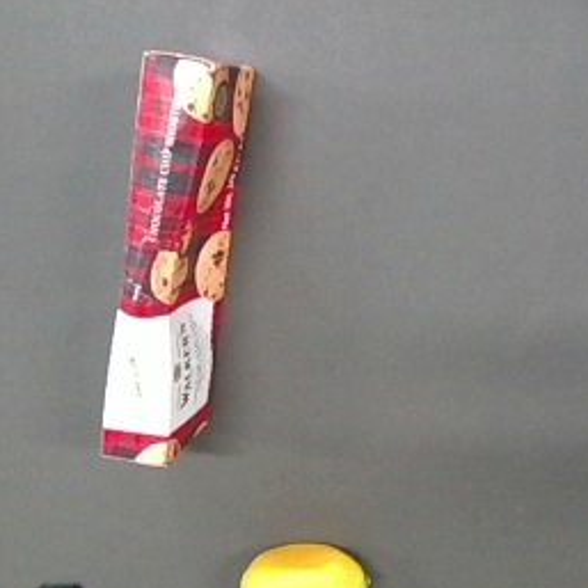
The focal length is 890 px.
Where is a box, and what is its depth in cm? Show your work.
Location: (193, 115)
Edges: (146, 463), (200, 57)
Size in the image = sqrt((200 - 146)^2 + (463 - 57)^2) = 410 px
Real size ≈ 22.9 cm
Depth = focal length * real size / size in the image = 890 * 22.9 / 410 = 49.7 cm
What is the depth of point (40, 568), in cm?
61.7
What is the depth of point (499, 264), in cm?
56.9
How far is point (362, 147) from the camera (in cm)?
55.2
